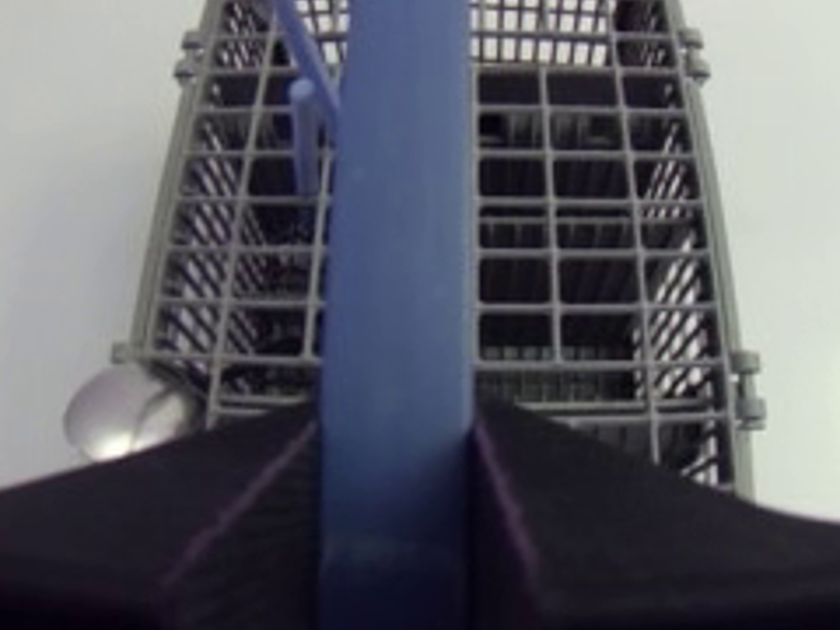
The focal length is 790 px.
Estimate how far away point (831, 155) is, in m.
0.339
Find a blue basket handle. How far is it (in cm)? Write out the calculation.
Position in the image: (414, 47)
Endpoints: (334, 173), (470, 173)
Size in pixels = 470 - 334 = 136 px
True size: about 1.8 cm
Depth = focal length * true size / size in pixels = 790 * 1.8 / 136 = 10.5 cm
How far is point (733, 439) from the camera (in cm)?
17.3
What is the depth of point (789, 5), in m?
0.386
